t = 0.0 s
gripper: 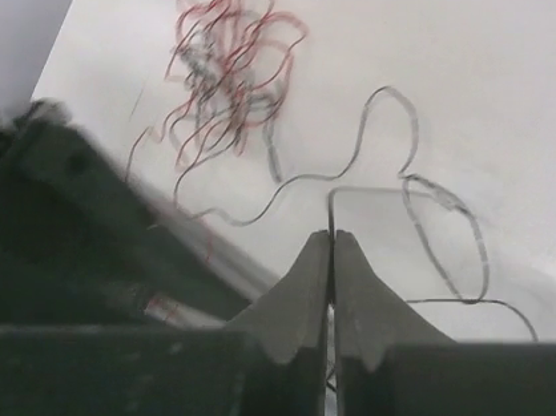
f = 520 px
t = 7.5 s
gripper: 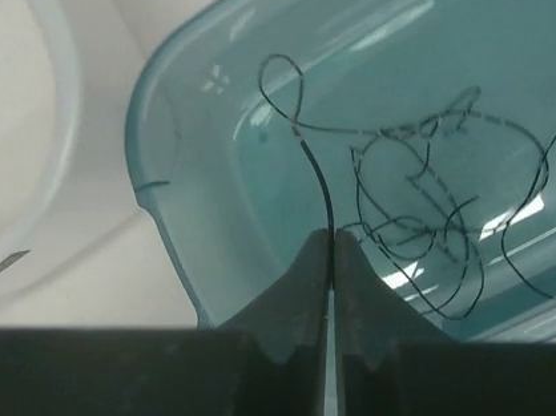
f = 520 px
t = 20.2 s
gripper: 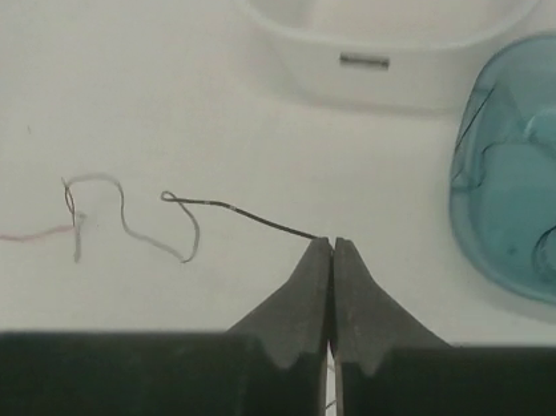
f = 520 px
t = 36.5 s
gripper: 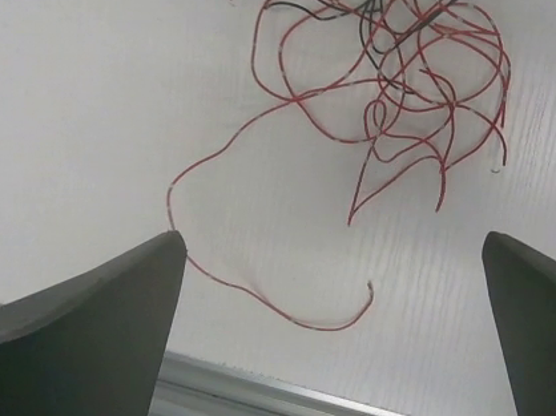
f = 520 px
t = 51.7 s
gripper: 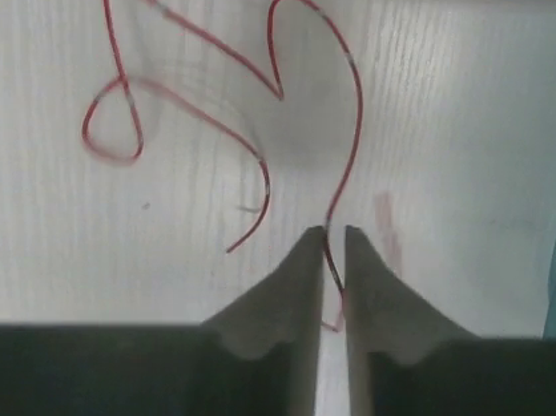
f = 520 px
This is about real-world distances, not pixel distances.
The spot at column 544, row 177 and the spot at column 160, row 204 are 14.4 centimeters apart.
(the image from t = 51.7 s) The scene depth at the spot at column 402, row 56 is 17.0 centimeters.
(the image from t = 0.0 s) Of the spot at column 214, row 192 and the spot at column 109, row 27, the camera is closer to the spot at column 214, row 192.
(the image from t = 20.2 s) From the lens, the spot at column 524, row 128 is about 50.4 centimeters away.
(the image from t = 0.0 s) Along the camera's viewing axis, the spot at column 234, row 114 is 46.9 centimeters out.
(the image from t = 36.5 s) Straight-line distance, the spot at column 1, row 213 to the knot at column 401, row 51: 29.1 centimeters.
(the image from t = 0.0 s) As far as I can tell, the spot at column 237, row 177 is 45.6 centimeters from the camera.
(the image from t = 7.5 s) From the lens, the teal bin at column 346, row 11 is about 35.0 centimeters away.
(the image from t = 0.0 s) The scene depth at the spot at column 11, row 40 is 70.8 centimeters.
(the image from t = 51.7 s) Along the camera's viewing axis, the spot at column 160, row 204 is 19.5 centimeters out.
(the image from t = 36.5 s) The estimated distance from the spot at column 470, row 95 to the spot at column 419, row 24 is 4.7 centimeters.
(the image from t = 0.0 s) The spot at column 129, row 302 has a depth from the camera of 18.9 centimeters.
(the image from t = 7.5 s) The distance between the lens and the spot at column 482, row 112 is 33.2 centimeters.
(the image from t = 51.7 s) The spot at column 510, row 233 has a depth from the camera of 19.6 centimeters.
